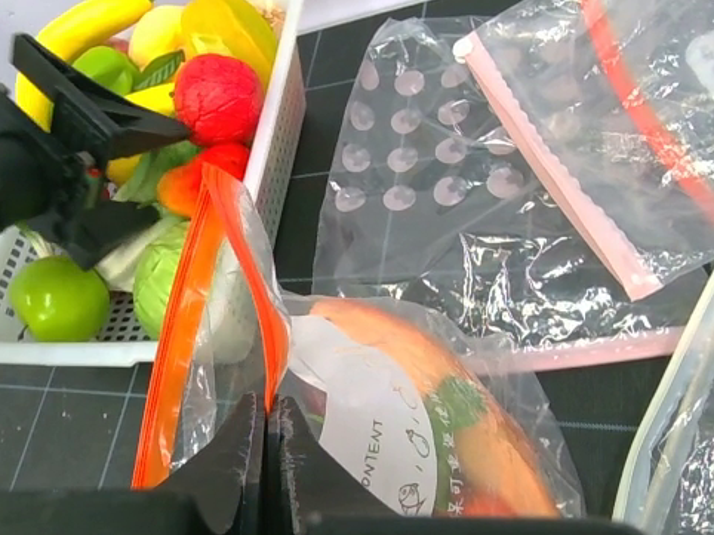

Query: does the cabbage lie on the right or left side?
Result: Left.
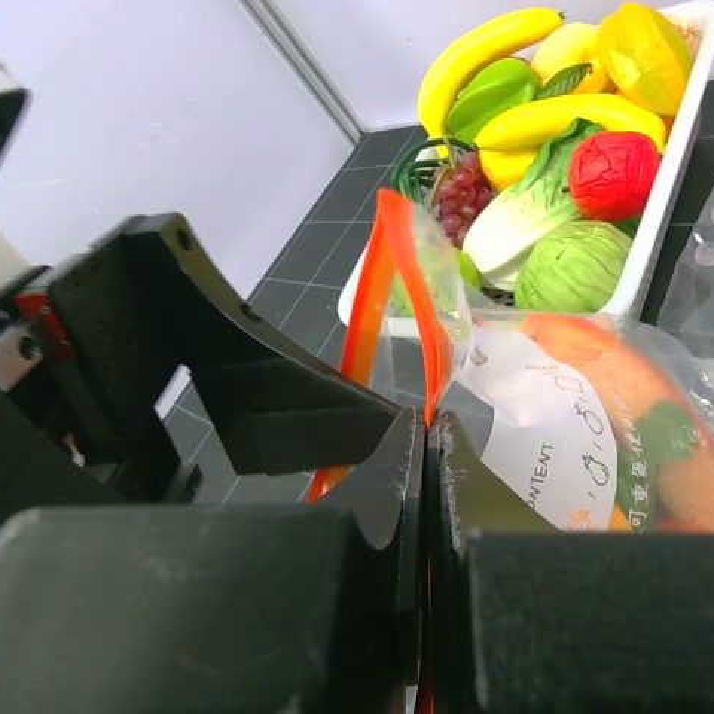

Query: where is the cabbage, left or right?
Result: Right.
